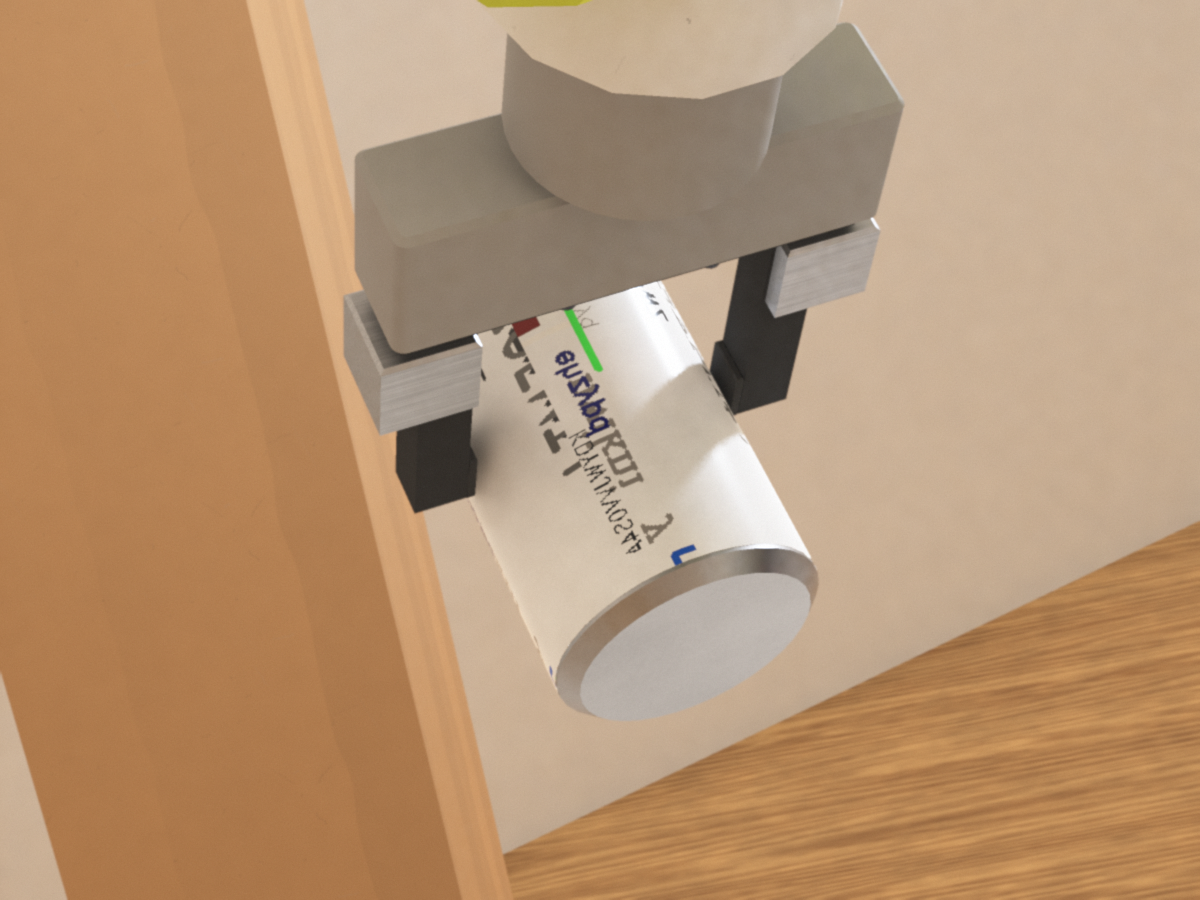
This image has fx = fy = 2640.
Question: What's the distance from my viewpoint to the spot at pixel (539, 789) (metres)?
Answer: 3.10 m

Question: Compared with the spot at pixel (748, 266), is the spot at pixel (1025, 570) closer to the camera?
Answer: nope

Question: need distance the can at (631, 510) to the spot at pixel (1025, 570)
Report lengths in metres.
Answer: 2.93 m

